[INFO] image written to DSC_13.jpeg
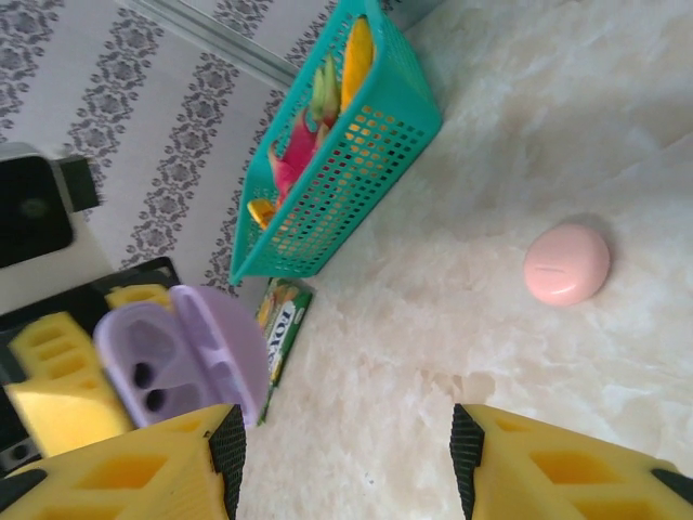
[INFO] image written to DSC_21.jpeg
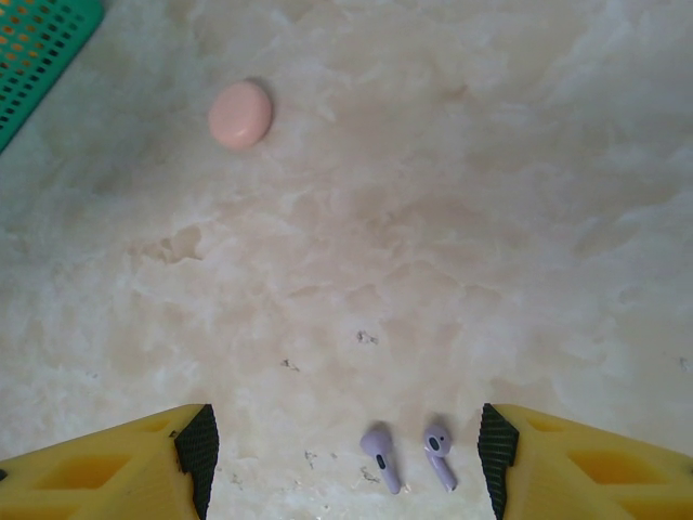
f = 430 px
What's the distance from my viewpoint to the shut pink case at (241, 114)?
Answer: 289 mm
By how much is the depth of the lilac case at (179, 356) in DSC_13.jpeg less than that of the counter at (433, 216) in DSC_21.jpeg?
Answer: 116 mm
